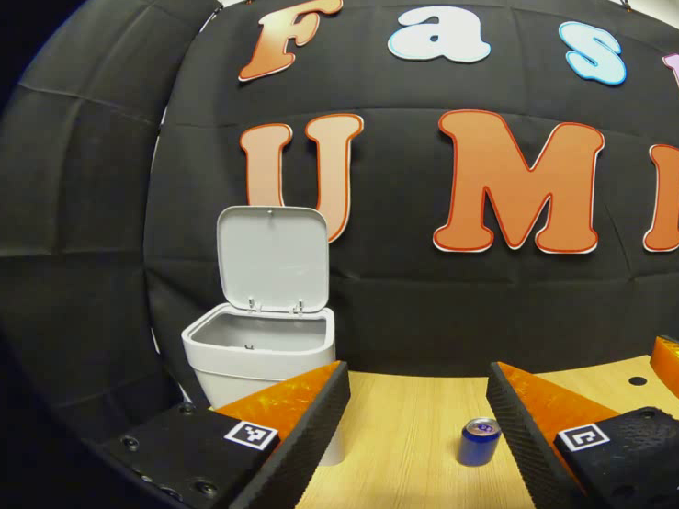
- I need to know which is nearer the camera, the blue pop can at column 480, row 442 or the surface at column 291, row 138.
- Looks like the blue pop can at column 480, row 442.
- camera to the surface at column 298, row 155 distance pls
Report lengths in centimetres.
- Its depth is about 65.9 centimetres.
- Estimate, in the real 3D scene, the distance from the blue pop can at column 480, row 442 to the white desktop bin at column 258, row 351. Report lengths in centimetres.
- My estimate is 37.5 centimetres.
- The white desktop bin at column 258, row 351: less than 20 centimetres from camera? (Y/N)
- N
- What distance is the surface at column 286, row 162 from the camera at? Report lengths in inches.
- I'd say 26.5 inches.
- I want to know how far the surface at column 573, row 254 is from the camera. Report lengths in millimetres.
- That's 494 millimetres.
